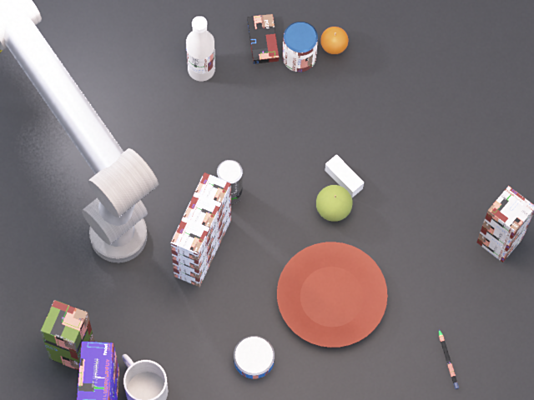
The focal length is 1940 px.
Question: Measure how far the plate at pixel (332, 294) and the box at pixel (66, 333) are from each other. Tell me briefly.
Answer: Just about 0.59 m.

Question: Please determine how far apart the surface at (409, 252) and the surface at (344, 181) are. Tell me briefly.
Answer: Roughly 0.21 m.

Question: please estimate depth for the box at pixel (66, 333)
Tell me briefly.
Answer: About 3.83 m.

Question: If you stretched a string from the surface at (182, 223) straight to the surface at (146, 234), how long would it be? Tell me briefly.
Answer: Somewhere around 0.21 m.

